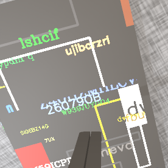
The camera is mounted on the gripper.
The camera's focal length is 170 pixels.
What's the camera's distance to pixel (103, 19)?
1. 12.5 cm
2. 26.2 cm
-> 1
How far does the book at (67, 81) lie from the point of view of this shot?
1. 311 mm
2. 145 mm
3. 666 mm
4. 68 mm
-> 2
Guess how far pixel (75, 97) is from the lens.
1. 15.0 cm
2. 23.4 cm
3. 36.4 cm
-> 1
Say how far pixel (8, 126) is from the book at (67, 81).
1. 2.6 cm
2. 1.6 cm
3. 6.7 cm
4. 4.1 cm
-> 3
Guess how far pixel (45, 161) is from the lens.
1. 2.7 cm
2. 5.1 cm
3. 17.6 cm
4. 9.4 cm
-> 3
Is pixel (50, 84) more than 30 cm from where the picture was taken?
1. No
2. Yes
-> 1
